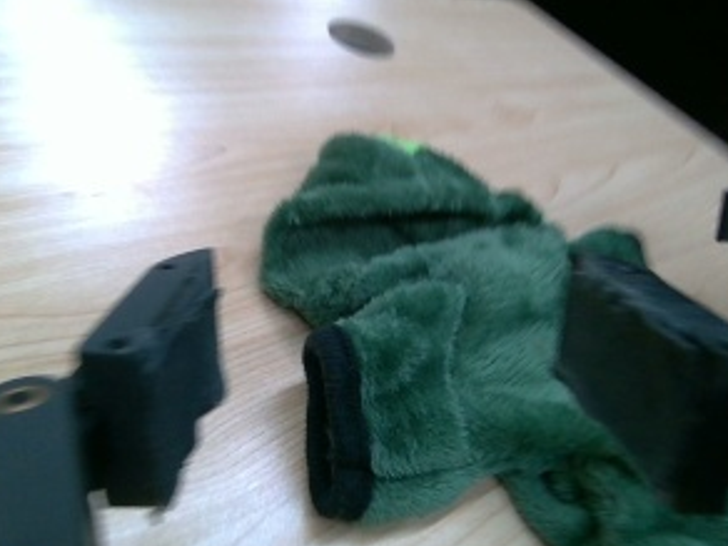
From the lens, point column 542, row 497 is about 172 millimetres away.
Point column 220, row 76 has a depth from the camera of 293 millimetres.
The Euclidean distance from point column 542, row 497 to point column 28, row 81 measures 272 millimetres.
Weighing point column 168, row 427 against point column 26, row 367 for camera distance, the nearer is point column 168, row 427.
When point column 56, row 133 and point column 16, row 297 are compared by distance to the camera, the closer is point column 16, row 297.
